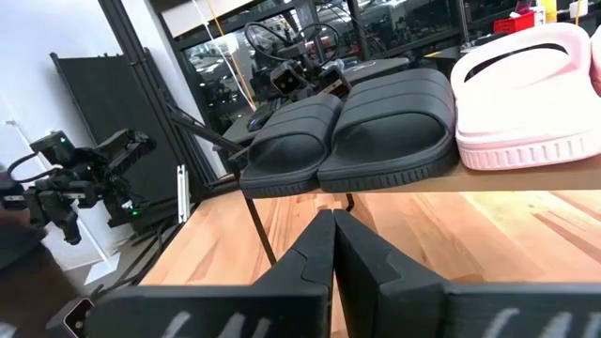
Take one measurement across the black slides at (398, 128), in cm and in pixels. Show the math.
True size ≈ 9.4 cm
Endpoints: (332, 139), (455, 119)
Apparent size = √((455 - 332)² + (139 - 119)²) = 125 px
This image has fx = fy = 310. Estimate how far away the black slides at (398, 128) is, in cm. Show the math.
Depth = focal length × true size / apparent size = 310 × 9.4 / 125 = 23.3 cm
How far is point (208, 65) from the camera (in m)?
3.40
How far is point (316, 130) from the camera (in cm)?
26.5
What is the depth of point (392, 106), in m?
0.23
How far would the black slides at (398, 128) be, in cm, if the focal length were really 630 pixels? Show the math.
Depth = focal length × true size / apparent size = 630 × 9.4 / 125 = 47.4 cm
